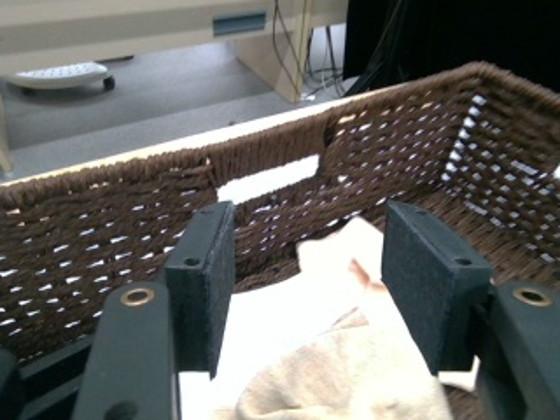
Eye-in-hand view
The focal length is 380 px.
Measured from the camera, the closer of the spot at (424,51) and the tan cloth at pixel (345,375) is the tan cloth at pixel (345,375).
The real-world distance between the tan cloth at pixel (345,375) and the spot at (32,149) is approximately 162.7 cm.
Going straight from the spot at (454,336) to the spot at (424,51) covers 165.9 cm.
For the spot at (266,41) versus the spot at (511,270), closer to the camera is the spot at (511,270).
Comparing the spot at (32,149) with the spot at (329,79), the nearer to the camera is the spot at (32,149).
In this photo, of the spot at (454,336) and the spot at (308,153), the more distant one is the spot at (308,153).
